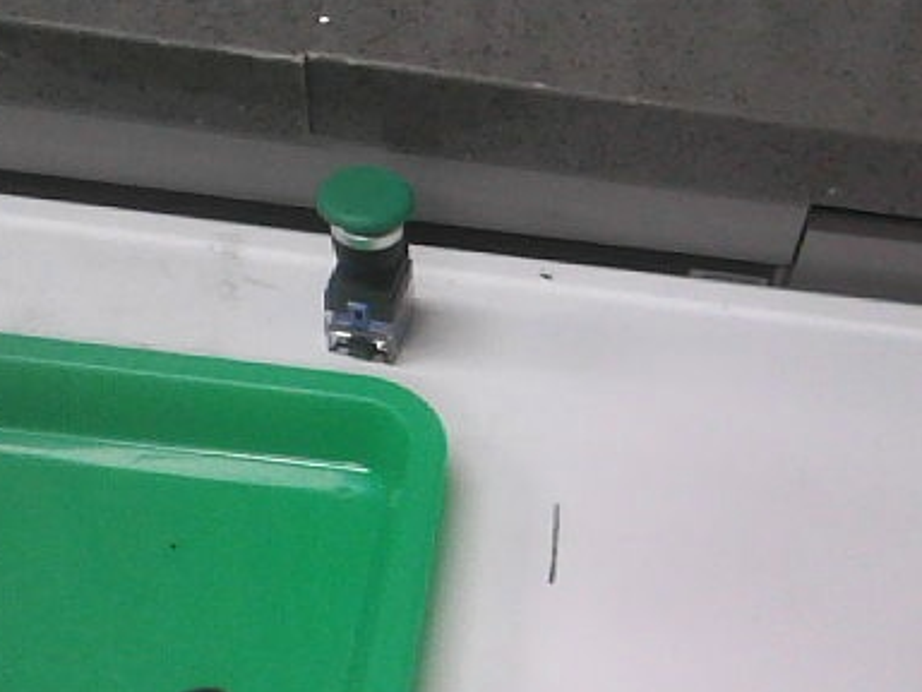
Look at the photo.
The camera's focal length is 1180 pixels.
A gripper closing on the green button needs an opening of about 0.037 metres.
